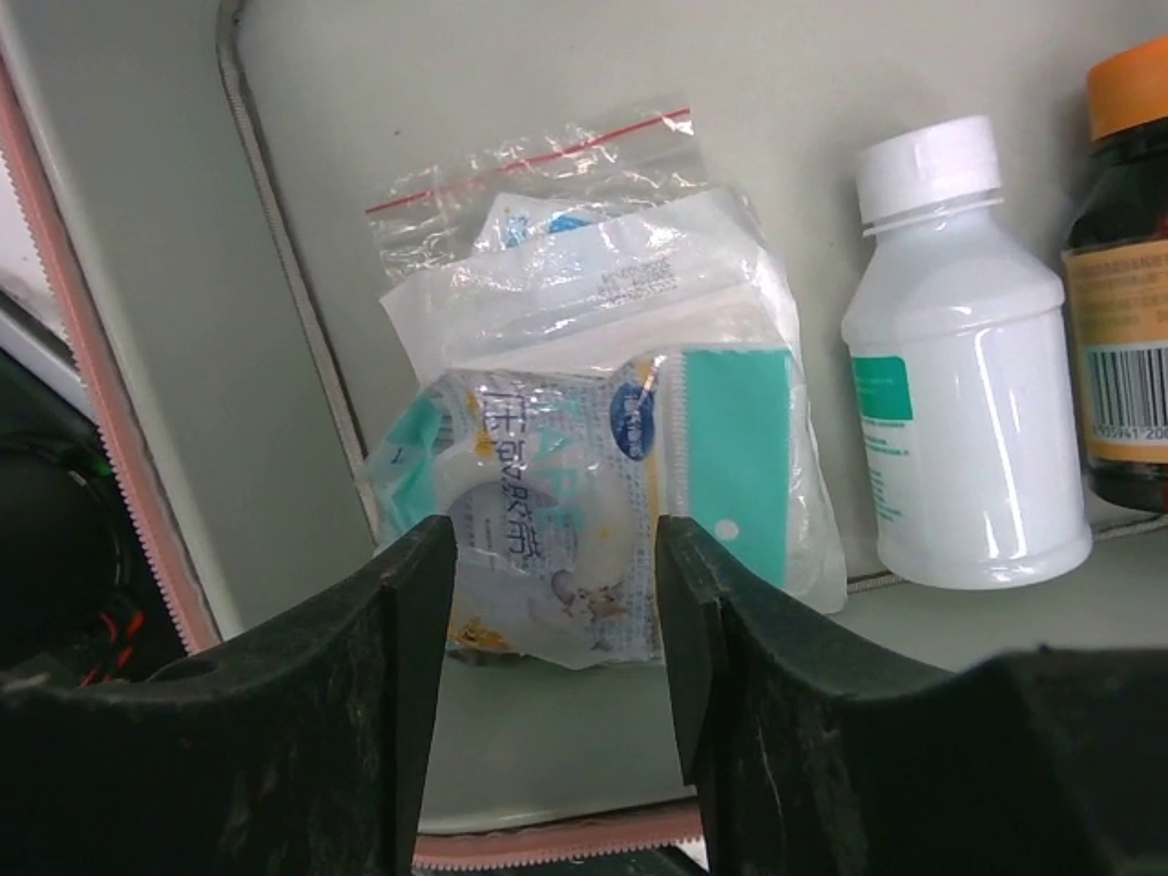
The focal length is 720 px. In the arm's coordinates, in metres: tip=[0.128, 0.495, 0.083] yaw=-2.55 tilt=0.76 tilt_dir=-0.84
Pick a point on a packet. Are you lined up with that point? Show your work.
Packet: at (548, 457)
Going straight down, the gripper lands at: (559, 521)
Offset right in the picture ≈ -0.001 m
Offset up in the picture ≈ 0.014 m
Picture right, in the arm's axes = (cos(yaw), sin(yaw)) = (cos(-2.55), sin(-2.55)) = (-0.830, -0.558)
Picture up, in the arm's axes = (-sin(yaw), cos(yaw)) = (0.558, -0.830)
Move = offset right * picture right + offset up * picture up = -0.001 * (-0.830, -0.558) + 0.014 * (0.558, -0.830) = (0.009, -0.011) m
New position = tip + move = (0.128, 0.495) + (0.009, -0.011) = (0.137, 0.484) m
Distance to move = sqrt(0.009^2 + (-0.011)^2) = 0.014 m
Lined up (within 0.02 m)? 0.014 < 0.02, so yes
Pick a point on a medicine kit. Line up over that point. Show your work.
Medicine kit: at (913, 110)
Going straight down, the gripper lands at: (559, 521)
Offset right in the picture ≈ 0.084 m
Offset up in the picture ≈ 0.096 m
Picture right, in the arm's axes = (cos(yaw), sin(yaw)) = (cos(-2.55), sin(-2.55)) = (-0.830, -0.558)
Picture up, in the arm's axes = (-sin(yaw), cos(yaw)) = (0.558, -0.830)
Move = offset right * picture right + offset up * picture up = 0.084 * (-0.830, -0.558) + 0.096 * (0.558, -0.830) = (-0.016, -0.127) m
New position = tip + move = (0.128, 0.495) + (-0.016, -0.127) = (0.112, 0.368) m
Distance to move = sqrt((-0.016)^2 + (-0.127)^2) = 0.128 m
Lined up before moving (within 0.02 m)? 0.128 >= 0.02, so no
